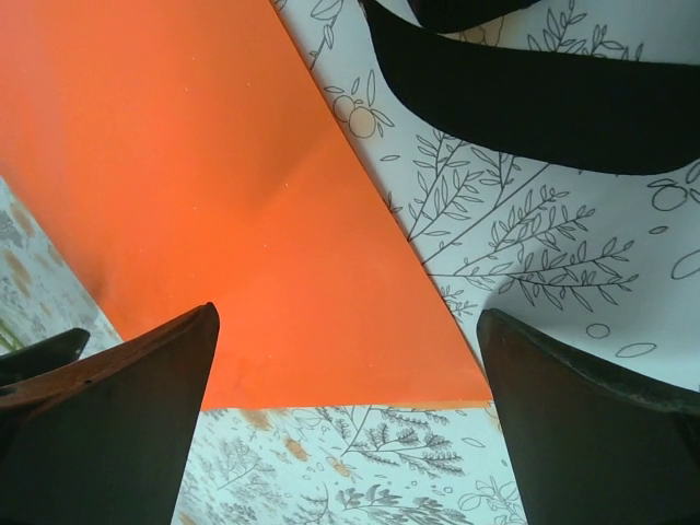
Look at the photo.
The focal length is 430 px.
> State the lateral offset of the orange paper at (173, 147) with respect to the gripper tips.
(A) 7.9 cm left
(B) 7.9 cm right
A
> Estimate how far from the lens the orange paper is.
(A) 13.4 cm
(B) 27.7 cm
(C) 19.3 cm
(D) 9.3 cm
C
